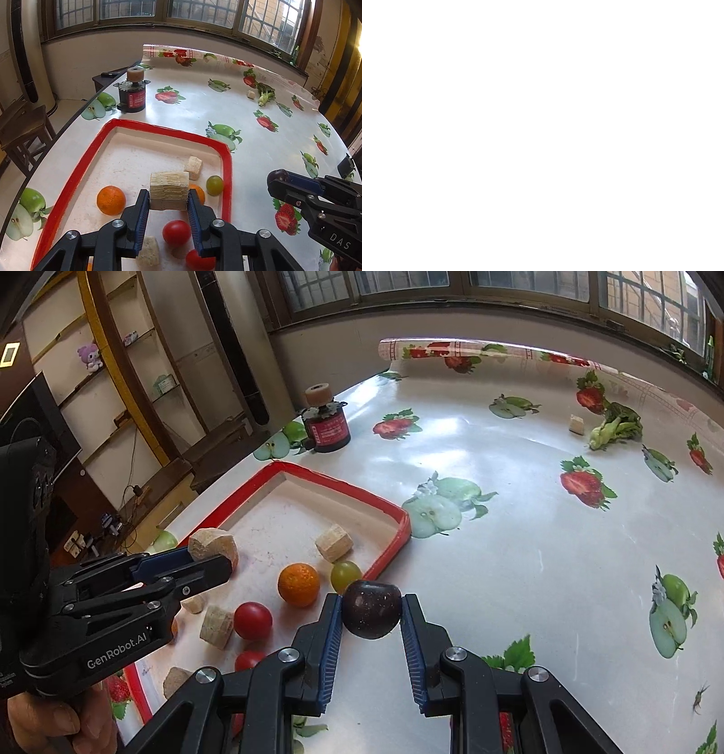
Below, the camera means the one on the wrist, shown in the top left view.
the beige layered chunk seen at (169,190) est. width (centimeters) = 2.7
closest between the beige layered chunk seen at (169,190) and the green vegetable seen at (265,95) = beige layered chunk
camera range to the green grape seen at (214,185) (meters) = 0.198
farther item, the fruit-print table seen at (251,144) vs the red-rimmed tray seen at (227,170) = fruit-print table
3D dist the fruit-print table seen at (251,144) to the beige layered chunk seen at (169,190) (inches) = 10.1
